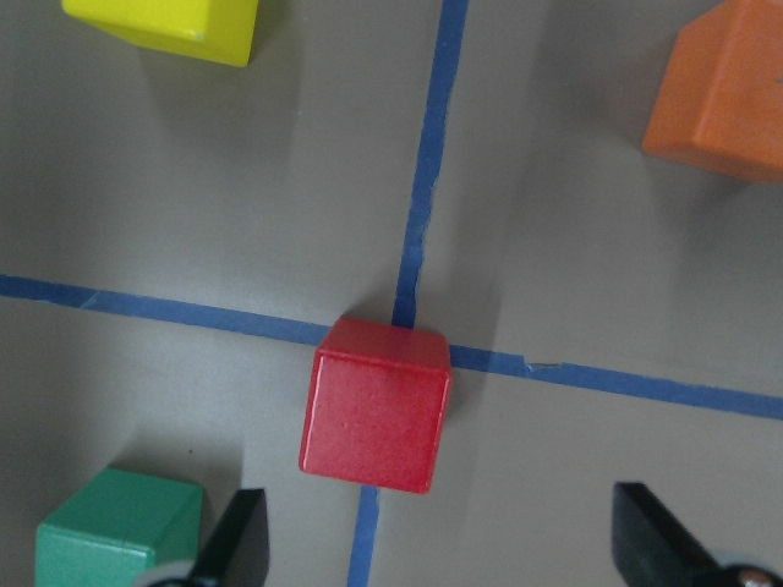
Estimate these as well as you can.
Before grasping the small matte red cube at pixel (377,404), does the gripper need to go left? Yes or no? Yes.
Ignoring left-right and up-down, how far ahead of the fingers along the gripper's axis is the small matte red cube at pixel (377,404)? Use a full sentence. Only counting the approach direction, the small matte red cube at pixel (377,404) is forward of the fingertip plane by 4.4 cm.
